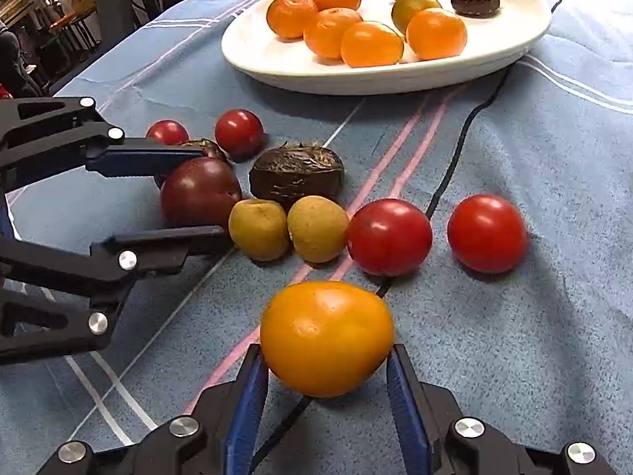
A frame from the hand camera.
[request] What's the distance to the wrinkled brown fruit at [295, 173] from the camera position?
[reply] ~16.0 cm
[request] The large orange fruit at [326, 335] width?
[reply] ~4.0 cm
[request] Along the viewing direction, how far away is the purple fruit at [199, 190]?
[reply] ~16.0 cm
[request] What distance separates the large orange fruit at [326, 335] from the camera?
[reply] ~10.1 cm
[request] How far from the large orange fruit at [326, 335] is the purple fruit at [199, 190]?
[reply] ~9.6 cm
